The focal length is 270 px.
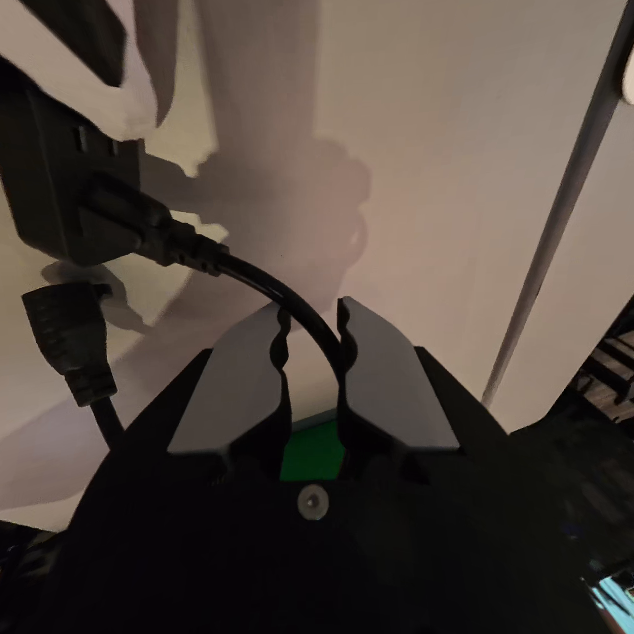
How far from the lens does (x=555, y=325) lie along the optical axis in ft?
1.07

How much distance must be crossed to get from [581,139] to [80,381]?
343 mm

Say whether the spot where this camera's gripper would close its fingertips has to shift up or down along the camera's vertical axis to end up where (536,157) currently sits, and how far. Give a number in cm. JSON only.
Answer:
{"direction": "up", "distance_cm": 10.3}

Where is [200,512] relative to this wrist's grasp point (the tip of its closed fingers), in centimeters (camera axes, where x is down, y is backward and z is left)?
(4.2, 9.7, 2.0)

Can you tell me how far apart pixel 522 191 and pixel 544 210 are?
0.04m

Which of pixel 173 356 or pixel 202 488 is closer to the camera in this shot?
pixel 202 488

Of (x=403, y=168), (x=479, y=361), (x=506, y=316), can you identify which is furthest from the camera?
(x=479, y=361)

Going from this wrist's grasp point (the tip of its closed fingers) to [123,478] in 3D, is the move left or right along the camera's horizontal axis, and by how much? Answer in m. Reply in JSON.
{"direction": "left", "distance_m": 0.041}

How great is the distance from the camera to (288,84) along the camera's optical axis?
125 mm

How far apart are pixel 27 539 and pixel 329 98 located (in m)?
1.55

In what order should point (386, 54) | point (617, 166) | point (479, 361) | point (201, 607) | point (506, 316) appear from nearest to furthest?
1. point (201, 607)
2. point (386, 54)
3. point (617, 166)
4. point (506, 316)
5. point (479, 361)

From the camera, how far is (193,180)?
0.456 feet

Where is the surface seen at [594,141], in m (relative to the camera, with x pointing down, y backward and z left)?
(-0.122, -0.185, -0.194)

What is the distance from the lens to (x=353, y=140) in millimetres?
147

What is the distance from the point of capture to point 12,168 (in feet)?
0.30

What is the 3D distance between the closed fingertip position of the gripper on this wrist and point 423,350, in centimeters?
6.6

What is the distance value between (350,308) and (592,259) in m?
0.30

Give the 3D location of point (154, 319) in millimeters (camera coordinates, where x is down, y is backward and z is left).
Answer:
(2, -182, 111)

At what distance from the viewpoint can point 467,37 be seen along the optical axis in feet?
0.43

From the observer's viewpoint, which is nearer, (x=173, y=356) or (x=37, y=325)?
(x=37, y=325)

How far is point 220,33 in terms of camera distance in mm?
110

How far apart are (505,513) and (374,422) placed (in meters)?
0.03

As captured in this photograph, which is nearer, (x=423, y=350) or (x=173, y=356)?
(x=423, y=350)

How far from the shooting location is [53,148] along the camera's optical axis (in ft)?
0.29

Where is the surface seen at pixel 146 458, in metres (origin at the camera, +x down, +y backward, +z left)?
(0.033, -0.062, 0.039)

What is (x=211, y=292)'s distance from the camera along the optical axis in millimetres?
181

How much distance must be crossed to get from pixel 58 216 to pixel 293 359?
0.18 m
